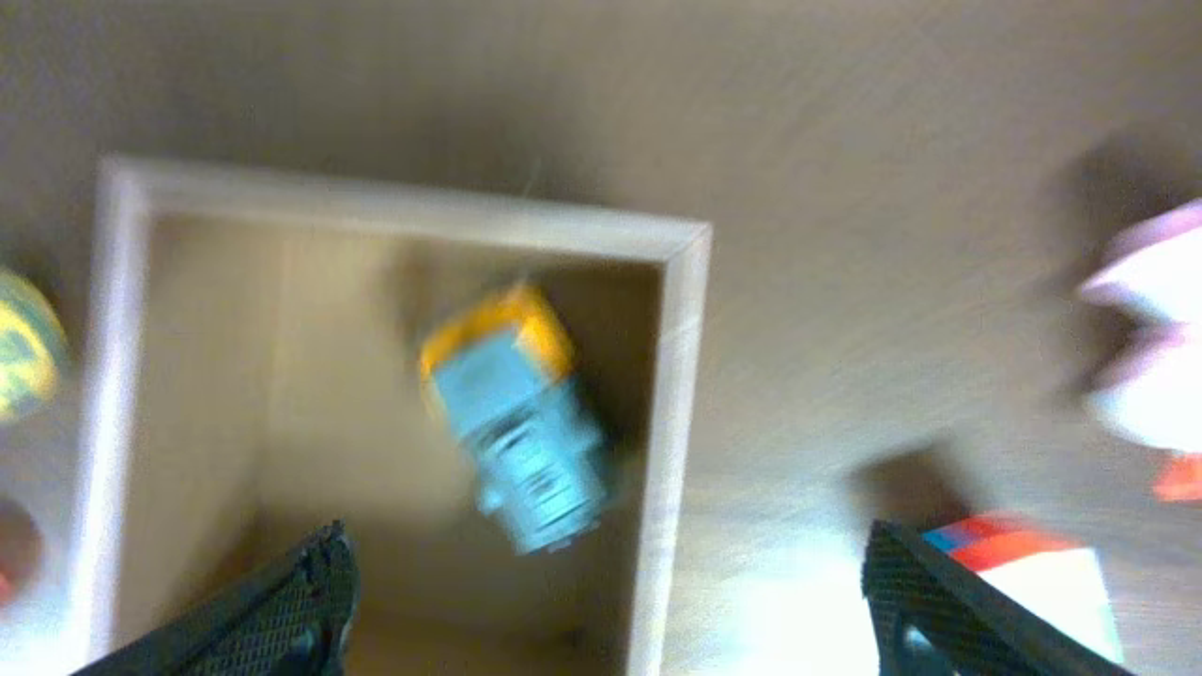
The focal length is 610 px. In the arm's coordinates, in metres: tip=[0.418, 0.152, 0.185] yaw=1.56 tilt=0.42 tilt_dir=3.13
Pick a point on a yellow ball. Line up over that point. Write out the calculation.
Yellow ball: at (30, 329)
Spot straight below the gripper: (596, 426)
Offset right in the picture ≈ -0.245 m
Offset up in the picture ≈ 0.034 m
Picture right, in the arm's axes = (cos(yaw), sin(yaw)) = (cos(1.56), sin(1.56)) = (0.011, 1.000)
Picture up, in the arm's axes = (-sin(yaw), cos(yaw)) = (-1.000, 0.011)
Move = offset right × picture right + offset up × picture up = -0.245 × (0.011, 1.000) + 0.034 × (-1.000, 0.011) = (-0.037, -0.245) m
Target = tip + move = (0.418, 0.152) + (-0.037, -0.245) = (0.381, -0.093) m
Distance to move = √((-0.037)² + (-0.245)²) = 0.248 m
Lined up already (within 0.02 m)? 0.248 ≥ 0.02, so no
